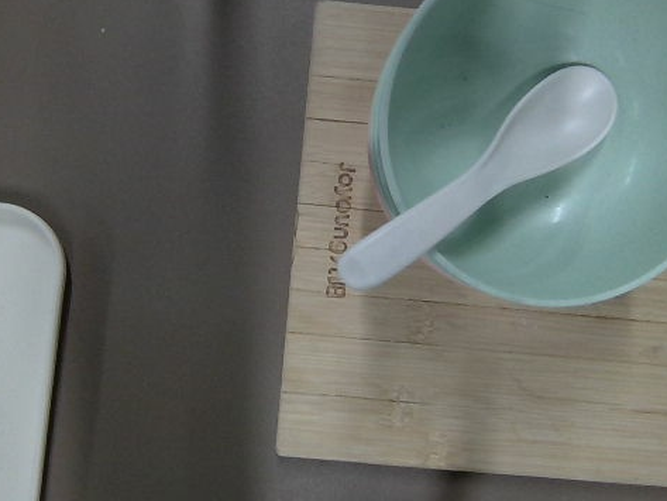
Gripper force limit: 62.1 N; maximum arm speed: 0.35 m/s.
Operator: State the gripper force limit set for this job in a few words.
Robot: 62.1 N
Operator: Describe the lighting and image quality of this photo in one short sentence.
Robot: The photo is rather dim and slightly grainy, with soft shadows.
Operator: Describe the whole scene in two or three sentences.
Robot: A light green bowl with a white spoon in it sits on a light wooden board, which rests on a dark grey-brown surface. Part of a white object with rounded corners is visible at the left edge.
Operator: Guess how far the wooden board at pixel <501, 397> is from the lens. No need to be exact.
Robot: about 35 centimeters
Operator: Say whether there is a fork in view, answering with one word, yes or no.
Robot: No
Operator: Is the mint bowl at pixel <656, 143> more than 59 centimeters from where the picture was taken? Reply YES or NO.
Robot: NO
